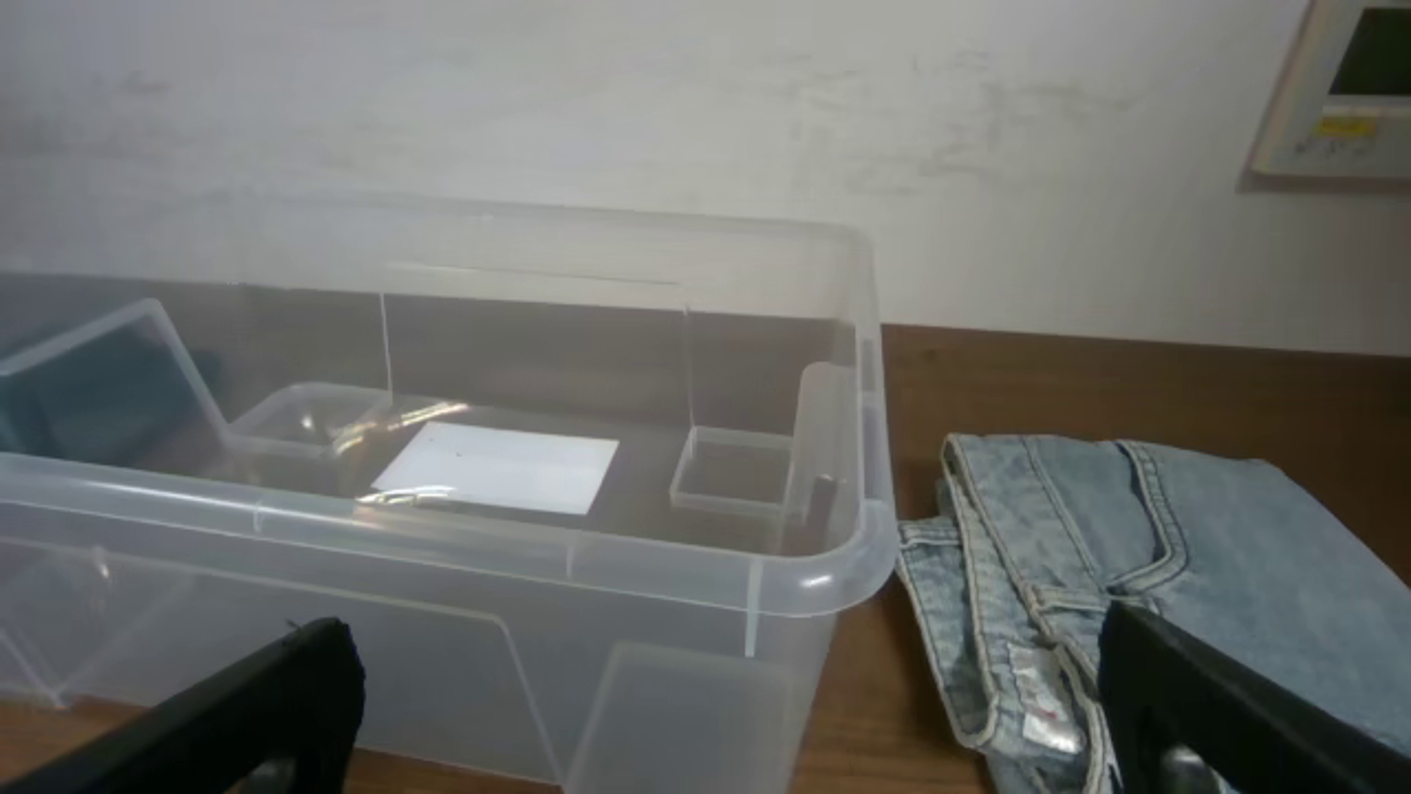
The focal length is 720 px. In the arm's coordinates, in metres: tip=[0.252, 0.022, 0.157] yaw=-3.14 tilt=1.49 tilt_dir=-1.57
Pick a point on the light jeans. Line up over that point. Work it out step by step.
Light jeans: pixel (1147, 563)
Going straight down, the gripper lands: below the picture
Offset right in the picture ≈ 0.202 m
Offset up in the picture ≈ 0.175 m
Picture right, in the arm's axes = (cos(yaw), sin(yaw)) = (cos(-3.14), sin(-3.14)) = (-1.000, -0.002)
Picture up, in the arm's axes = (-sin(yaw), cos(yaw)) = (0.002, -1.000)
Move = offset right × picture right + offset up × picture up = 0.202 × (-1.000, -0.002) + 0.175 × (0.002, -1.000) = (-0.202, -0.175) m
Target = tip + move = (0.252, 0.022) + (-0.202, -0.175) = (0.050, -0.153) m
Distance to move = √((-0.202)² + (-0.175)²) = 0.267 m
Already lined up (within 0.02 m)? 0.267 ≥ 0.02, so no
